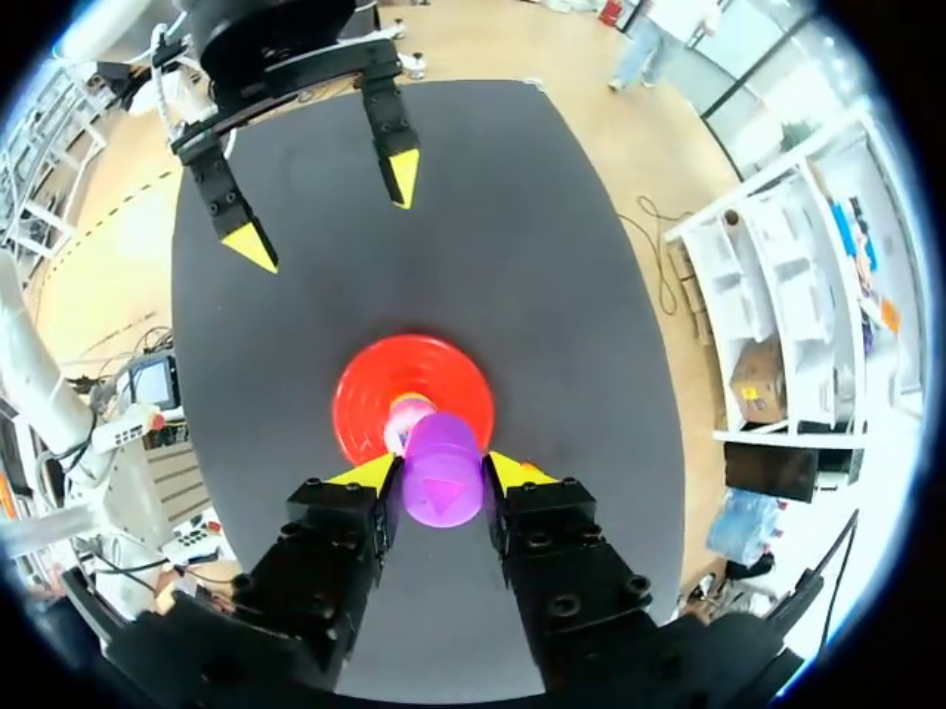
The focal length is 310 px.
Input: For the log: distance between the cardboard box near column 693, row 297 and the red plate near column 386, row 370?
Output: Best guess: 1552 mm.
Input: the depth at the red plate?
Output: Maybe 316 mm.
